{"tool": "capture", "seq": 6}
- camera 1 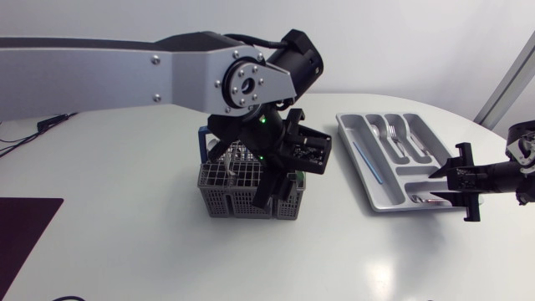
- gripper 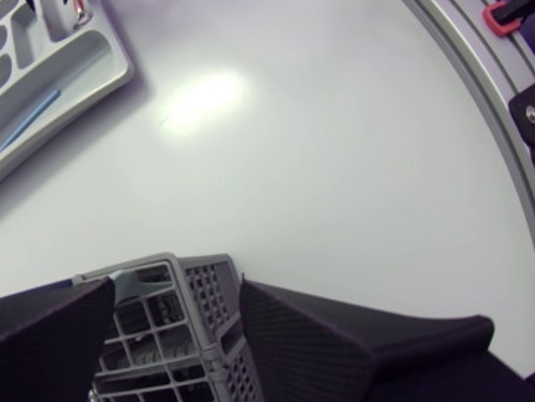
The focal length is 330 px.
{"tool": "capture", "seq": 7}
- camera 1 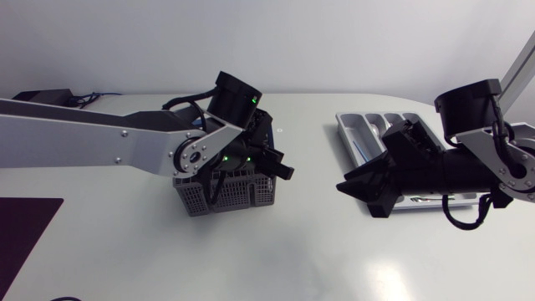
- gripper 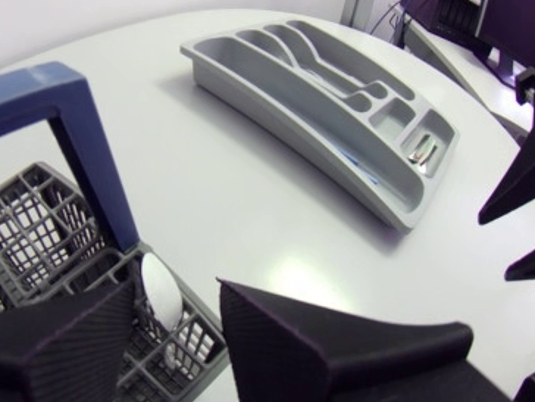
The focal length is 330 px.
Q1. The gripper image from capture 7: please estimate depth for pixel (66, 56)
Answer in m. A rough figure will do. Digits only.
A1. 0.44

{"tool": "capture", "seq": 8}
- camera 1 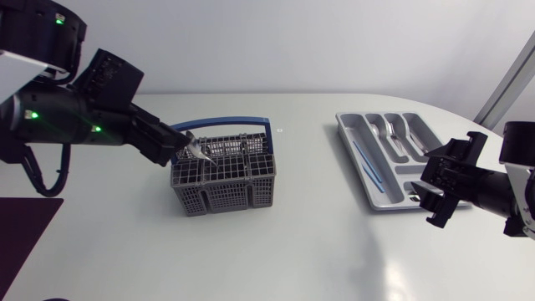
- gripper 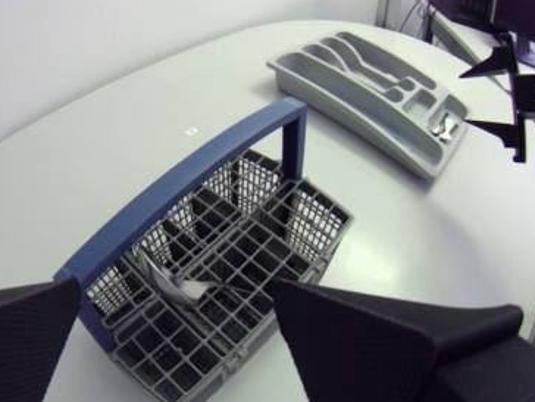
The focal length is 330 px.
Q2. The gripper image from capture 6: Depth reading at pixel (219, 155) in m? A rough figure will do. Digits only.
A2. 0.28

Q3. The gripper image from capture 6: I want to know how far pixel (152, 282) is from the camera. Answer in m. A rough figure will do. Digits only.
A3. 0.15

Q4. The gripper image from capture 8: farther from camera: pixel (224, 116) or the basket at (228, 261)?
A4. pixel (224, 116)

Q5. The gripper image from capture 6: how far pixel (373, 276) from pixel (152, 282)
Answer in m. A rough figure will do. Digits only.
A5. 0.18

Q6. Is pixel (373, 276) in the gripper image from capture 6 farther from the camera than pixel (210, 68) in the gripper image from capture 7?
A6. Nope

